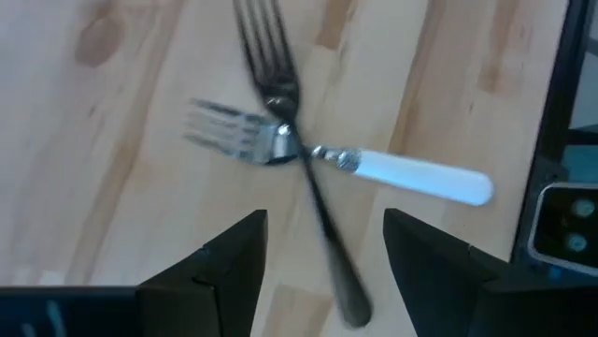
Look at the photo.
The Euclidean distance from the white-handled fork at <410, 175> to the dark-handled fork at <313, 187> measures 57 mm.
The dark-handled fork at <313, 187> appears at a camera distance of 161 mm.
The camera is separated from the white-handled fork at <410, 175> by 172 mm.
